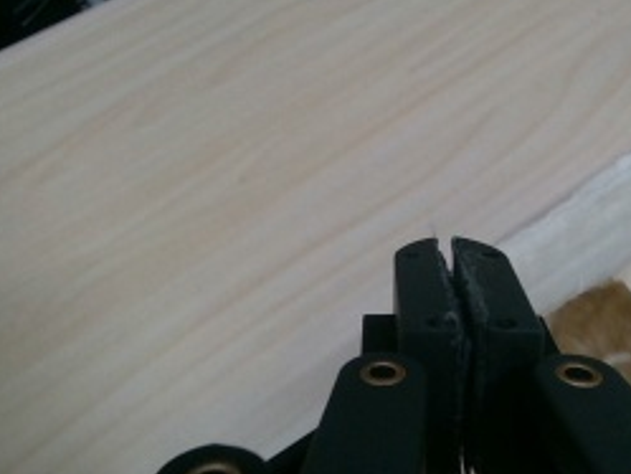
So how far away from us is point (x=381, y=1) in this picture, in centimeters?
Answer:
approximately 30.8 centimeters
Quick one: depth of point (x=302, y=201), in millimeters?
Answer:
approximately 238 millimeters
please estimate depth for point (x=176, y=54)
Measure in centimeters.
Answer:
approximately 31.3 centimeters
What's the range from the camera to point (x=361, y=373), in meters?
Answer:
approximately 0.071 meters
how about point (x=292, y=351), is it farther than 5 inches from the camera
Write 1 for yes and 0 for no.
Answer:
1
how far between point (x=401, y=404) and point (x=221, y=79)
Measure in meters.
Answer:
approximately 0.257 meters
